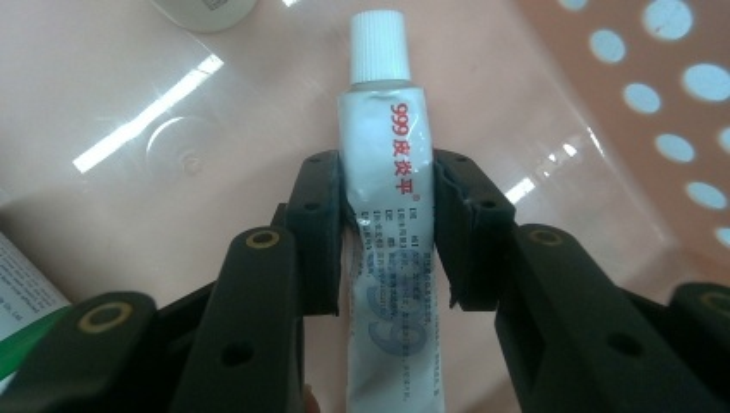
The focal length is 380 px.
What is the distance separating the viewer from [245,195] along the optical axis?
107mm

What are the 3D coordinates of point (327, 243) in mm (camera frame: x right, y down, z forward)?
(-8, 7, 77)

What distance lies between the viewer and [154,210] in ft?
0.348

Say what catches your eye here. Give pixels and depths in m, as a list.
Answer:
- white ointment tube (388, 147): 0.082 m
- green-and-white box (21, 291): 0.084 m

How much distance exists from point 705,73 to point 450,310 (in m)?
0.082

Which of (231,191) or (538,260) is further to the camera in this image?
(231,191)

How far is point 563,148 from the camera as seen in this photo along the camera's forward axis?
0.110 metres

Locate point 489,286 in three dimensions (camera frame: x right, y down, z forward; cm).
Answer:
(2.6, 1.7, 7.9)

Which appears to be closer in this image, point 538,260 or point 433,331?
point 538,260

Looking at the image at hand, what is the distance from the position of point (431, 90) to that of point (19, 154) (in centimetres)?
11.5

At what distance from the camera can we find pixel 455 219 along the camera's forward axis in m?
0.081

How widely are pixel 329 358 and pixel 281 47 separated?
0.299 feet

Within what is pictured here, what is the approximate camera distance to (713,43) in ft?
0.221

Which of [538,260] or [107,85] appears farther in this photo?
[107,85]

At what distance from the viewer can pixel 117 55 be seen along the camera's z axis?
0.100 metres

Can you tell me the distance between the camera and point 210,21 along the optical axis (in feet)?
0.305

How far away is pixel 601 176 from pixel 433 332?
0.069m

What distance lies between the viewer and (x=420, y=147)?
0.084m
